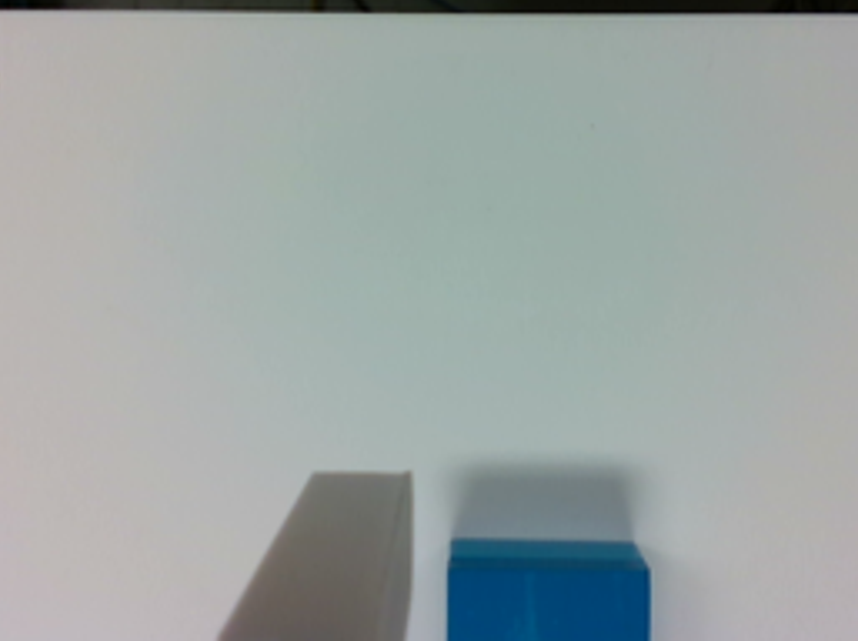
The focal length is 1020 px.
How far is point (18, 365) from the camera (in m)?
0.372
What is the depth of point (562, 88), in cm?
36.7
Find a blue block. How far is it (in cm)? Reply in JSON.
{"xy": [515, 589], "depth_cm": 34.5}
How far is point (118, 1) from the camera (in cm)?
130.3
